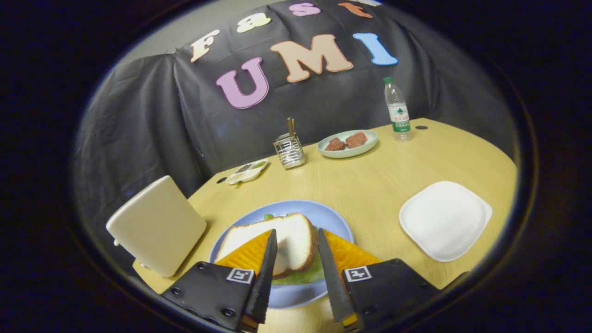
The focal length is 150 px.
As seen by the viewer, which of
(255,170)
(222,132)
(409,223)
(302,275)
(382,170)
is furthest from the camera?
(222,132)

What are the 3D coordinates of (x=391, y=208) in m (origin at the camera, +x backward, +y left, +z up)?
(-0.200, -0.144, -0.065)

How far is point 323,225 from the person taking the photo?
20.5 centimetres

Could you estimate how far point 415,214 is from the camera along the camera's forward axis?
0.16m

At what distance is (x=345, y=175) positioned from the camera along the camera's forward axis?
34.1cm

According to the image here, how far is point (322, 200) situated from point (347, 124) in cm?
60.6

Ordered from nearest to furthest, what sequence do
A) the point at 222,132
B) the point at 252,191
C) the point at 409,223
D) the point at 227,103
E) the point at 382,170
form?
the point at 409,223, the point at 382,170, the point at 252,191, the point at 227,103, the point at 222,132

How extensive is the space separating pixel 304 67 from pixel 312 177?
0.67 meters

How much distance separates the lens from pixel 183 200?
25.3cm

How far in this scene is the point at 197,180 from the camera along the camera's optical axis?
2.590ft

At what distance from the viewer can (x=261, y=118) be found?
2.516ft

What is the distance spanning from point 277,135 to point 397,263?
0.82 metres

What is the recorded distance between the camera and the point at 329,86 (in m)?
0.64

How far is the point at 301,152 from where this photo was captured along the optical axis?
49.1 centimetres

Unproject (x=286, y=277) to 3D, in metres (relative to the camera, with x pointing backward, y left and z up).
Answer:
(-0.118, 0.013, -0.123)

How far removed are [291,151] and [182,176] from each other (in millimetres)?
711

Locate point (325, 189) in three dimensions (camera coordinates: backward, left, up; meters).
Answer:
(-0.318, -0.056, -0.042)

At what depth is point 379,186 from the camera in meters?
0.26

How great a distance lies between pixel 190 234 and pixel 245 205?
0.554ft

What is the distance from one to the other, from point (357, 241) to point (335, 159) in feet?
1.04

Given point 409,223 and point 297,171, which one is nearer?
point 409,223

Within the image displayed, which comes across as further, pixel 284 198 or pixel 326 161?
pixel 326 161

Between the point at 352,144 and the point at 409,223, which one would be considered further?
the point at 352,144
